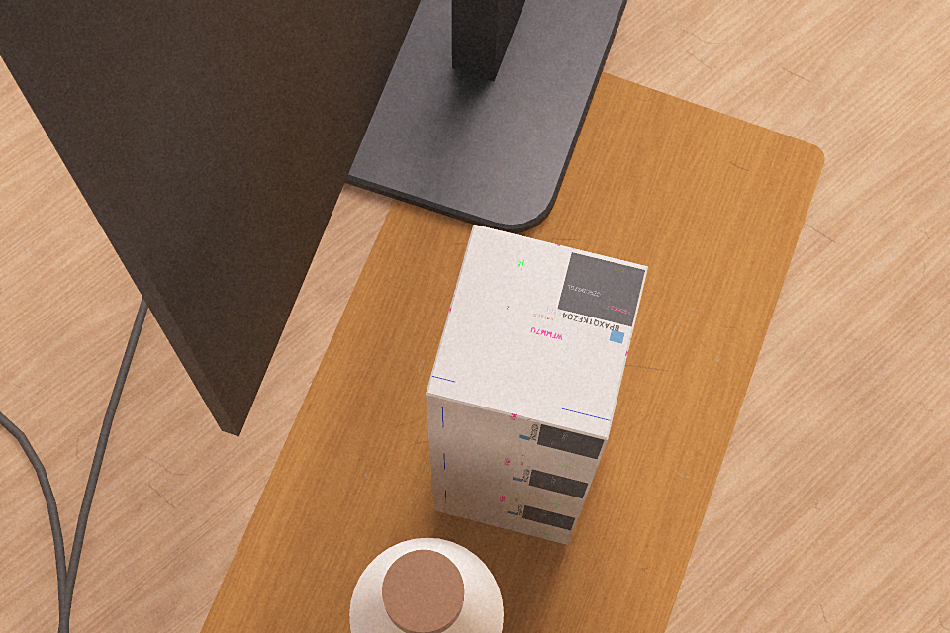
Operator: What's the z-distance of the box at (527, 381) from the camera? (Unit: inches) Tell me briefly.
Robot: Estimated at 21.4in.
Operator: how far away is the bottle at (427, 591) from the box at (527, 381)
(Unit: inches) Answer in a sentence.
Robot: I'd say 3.4in.
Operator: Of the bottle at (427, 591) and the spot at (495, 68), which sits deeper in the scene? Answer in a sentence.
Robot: The farther one is the spot at (495, 68).
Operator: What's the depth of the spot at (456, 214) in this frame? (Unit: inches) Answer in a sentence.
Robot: The spot at (456, 214) sits about 30.8in away.
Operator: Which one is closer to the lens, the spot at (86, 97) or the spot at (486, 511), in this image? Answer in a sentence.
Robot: I'd say the spot at (86, 97).
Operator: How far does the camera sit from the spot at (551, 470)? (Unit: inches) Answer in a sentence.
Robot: It's 23.6in away.
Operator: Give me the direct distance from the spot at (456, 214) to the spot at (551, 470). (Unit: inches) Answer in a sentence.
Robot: It's about 8.8in.
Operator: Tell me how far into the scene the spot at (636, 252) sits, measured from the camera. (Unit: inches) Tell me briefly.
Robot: 30.9in, roughly.
